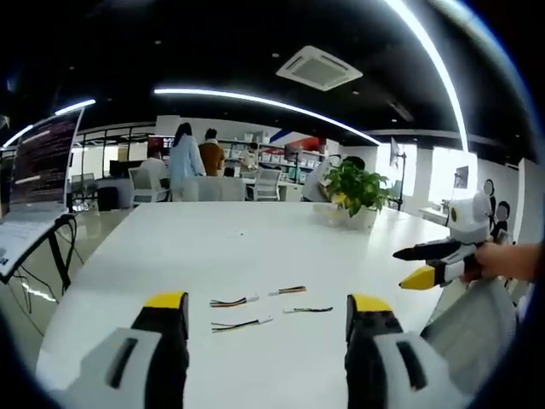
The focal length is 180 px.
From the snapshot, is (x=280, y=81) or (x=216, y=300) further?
(x=280, y=81)

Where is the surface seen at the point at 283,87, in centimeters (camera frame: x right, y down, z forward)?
(27.7, -276.0, 328.1)

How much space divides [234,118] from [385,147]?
5.06m

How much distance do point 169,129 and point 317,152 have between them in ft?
16.36

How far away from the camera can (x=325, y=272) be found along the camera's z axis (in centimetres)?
42.9

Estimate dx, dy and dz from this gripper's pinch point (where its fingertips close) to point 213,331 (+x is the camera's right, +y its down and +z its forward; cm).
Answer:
(-8.7, 13.3, 9.6)

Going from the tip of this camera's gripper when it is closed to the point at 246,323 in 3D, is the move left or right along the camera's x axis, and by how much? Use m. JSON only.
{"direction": "left", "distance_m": 0.038}

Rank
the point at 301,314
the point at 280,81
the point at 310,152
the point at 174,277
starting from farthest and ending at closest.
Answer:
the point at 310,152, the point at 280,81, the point at 174,277, the point at 301,314

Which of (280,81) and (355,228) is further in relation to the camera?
(280,81)

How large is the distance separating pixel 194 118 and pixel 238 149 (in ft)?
5.89

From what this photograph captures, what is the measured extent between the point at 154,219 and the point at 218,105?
15.721ft

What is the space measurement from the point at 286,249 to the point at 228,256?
0.610 ft

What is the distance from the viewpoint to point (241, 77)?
289.0 centimetres

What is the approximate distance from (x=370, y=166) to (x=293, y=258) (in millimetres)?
6169

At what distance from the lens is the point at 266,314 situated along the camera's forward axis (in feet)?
0.90

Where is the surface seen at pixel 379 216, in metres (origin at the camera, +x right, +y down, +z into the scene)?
(0.829, 0.040, 1.199)

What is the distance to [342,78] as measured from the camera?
81.05 inches

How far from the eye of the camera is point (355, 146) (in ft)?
19.39

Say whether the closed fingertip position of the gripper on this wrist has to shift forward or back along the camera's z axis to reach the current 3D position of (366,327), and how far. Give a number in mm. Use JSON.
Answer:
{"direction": "back", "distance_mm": 60}

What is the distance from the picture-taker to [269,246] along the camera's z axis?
1.839 feet

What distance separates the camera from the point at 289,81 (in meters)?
2.99

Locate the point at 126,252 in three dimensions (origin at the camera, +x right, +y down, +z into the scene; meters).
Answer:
(-0.412, 0.116, 0.376)

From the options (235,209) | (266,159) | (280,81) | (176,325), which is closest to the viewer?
(176,325)

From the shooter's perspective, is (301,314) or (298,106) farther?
(298,106)

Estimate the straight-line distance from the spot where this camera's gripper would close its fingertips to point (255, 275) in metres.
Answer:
0.29

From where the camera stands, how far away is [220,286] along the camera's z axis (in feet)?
1.11

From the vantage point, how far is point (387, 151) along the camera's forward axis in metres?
4.78
